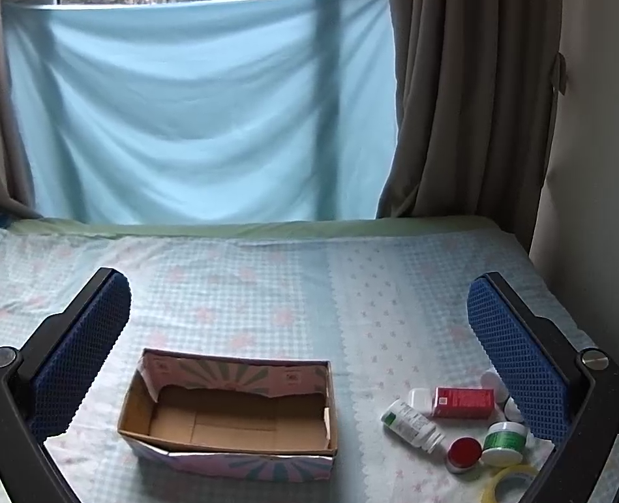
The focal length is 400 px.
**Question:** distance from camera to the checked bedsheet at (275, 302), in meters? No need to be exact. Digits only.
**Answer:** 0.87

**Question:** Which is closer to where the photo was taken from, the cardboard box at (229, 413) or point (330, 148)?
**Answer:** cardboard box at (229, 413)

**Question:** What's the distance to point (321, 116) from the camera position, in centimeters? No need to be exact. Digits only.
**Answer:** 114

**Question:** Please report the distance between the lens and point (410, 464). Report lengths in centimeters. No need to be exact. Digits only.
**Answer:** 56

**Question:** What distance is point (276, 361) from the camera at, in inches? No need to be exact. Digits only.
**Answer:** 25

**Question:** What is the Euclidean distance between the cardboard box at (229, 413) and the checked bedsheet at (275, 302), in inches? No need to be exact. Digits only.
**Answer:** 11

